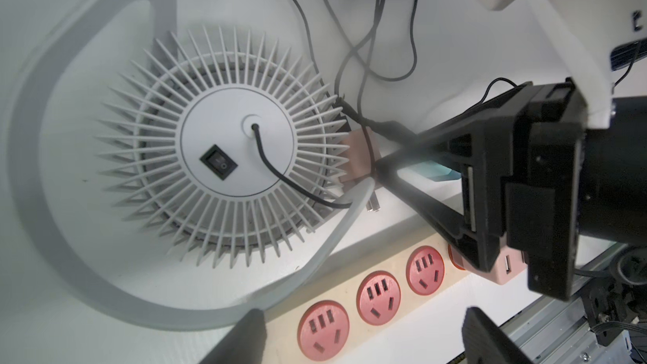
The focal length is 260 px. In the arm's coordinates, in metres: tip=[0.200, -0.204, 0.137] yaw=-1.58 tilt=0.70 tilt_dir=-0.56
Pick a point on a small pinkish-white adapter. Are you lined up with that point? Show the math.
Small pinkish-white adapter: pixel (504, 269)
Going straight down, the gripper lands at: (298, 253)
Offset right in the image ≈ 0.130 m
Offset up in the image ≈ -0.006 m
Image right, in the arm's axes = (cos(yaw), sin(yaw)) = (cos(-1.58), sin(-1.58)) = (-0.009, -1.000)
Image up, in the arm's axes = (-sin(yaw), cos(yaw)) = (1.000, -0.009)
Move = offset right * image right + offset up * image up = 0.130 * (-0.009, -1.000) + (-0.006) * (1.000, -0.009) = (-0.007, -0.130) m
Target = tip + move = (0.200, -0.204) + (-0.007, -0.130) = (0.193, -0.334) m
Distance to move = sqrt((-0.007)^2 + (-0.130)^2) = 0.130 m
Lined up (within 0.02 m)? 0.130 >= 0.02, so no
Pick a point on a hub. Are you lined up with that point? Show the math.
Hub: pixel (236, 153)
Going straight down, the gripper lands at: (298, 253)
Offset right in the image ≈ -0.046 m
Offset up in the image ≈ 0.064 m
Image right, in the arm's axes = (cos(yaw), sin(yaw)) = (cos(-1.58), sin(-1.58)) = (-0.009, -1.000)
Image up, in the arm's axes = (-sin(yaw), cos(yaw)) = (1.000, -0.009)
Move = offset right * image right + offset up * image up = -0.046 * (-0.009, -1.000) + 0.064 * (1.000, -0.009) = (0.064, 0.045) m
Target = tip + move = (0.200, -0.204) + (0.064, 0.045) = (0.264, -0.159) m
Distance to move = sqrt(0.064^2 + 0.045^2) = 0.078 m
Lined up (within 0.02 m)? 0.078 >= 0.02, so no
